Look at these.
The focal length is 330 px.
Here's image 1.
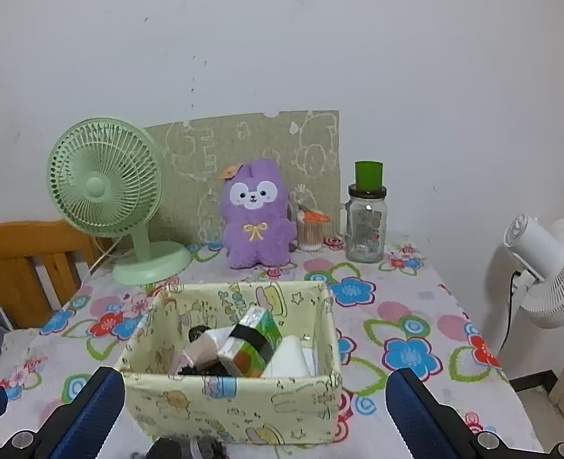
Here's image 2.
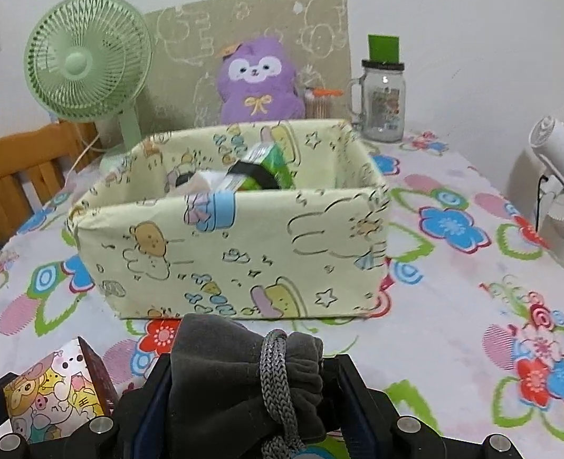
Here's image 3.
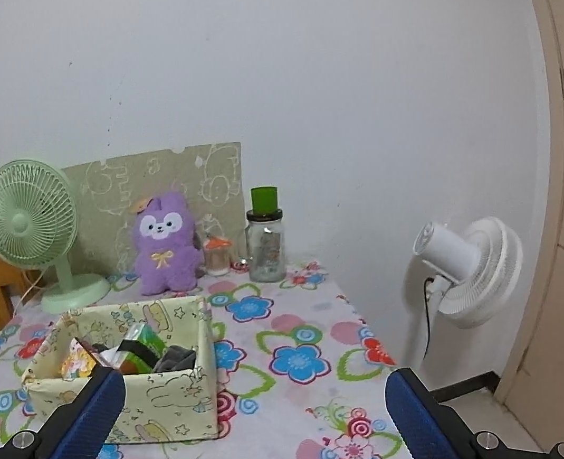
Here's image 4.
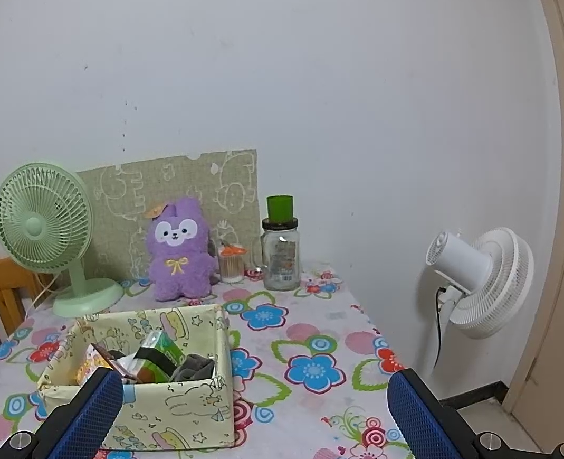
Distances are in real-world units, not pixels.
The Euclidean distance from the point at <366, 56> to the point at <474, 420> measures 54.4 in.
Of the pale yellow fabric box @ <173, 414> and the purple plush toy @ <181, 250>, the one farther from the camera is the purple plush toy.
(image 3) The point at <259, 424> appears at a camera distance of 11.8 in.
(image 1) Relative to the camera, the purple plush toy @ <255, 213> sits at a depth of 23.7 in.
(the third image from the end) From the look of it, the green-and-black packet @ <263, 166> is 9.9 in from the camera.
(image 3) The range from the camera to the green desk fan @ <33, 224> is 17.7 in.
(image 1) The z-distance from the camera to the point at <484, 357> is 13.7 in.
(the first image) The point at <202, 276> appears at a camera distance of 23.3 in.
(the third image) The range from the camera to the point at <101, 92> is 24.3 in.
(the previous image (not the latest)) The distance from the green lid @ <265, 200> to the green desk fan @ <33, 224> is 17.1 in.
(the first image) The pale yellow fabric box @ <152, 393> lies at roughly 9.0 in from the camera.
